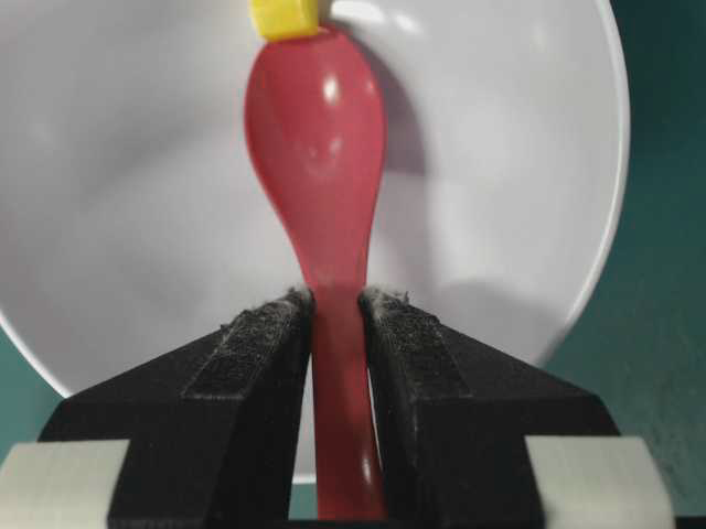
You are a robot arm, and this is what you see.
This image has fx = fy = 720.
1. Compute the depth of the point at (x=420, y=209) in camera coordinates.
~206 millimeters
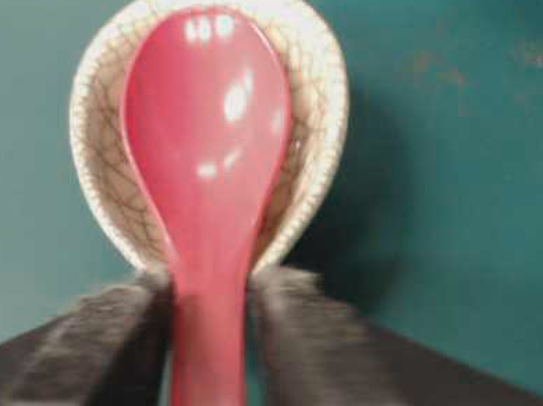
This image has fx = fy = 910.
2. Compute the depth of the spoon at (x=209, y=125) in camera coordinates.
~212 millimeters
